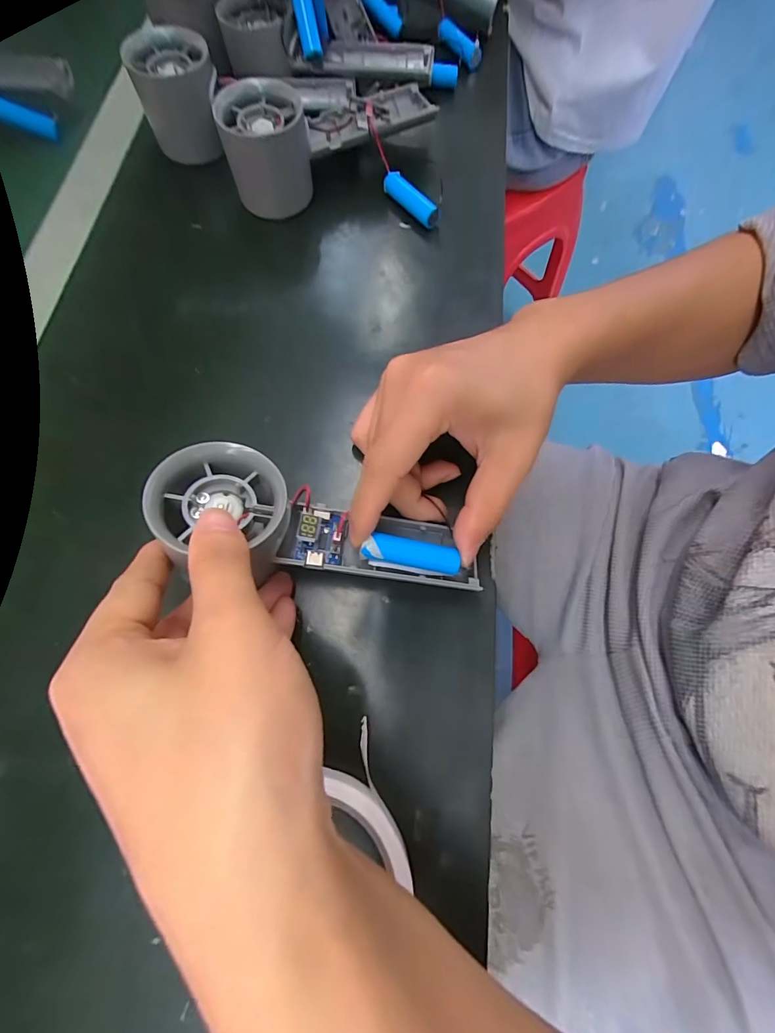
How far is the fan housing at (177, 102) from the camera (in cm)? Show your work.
Edges: (150, 22), (212, 162)
True size ≈ 11.0 cm
Size in the image = √((212 − 150)² + (162 − 22)²) = 153 px
Focal length ≈ 420 px
Depth = focal length × true size / size in the image = 420 × 11.0 / 153 = 30.2 cm
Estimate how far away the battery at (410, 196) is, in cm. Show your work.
Edges: (384, 176), (436, 222)
True size ≈ 5.0 cm
Size in the image = √((436 − 384)² + (222 − 176)²) = 69 px
Depth = focal length × true size / size in the image = 420 × 5.0 / 69 = 30.4 cm
